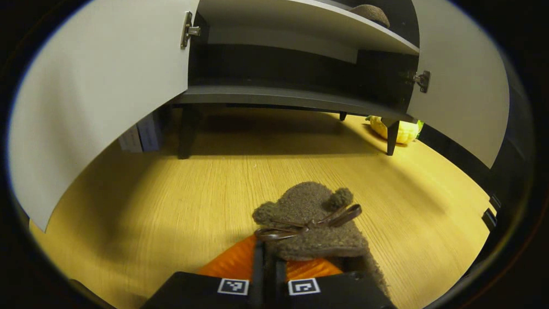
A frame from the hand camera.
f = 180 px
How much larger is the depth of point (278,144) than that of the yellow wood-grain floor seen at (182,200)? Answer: That's about 6.9 in.
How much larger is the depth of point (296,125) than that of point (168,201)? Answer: That's about 12.2 in.
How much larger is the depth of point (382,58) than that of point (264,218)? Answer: That's about 9.8 in.
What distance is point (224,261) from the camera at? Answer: Its depth is about 3.5 in.
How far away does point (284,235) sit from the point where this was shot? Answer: I'd say 4.1 in.
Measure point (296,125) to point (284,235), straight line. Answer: Approximately 17.5 in.
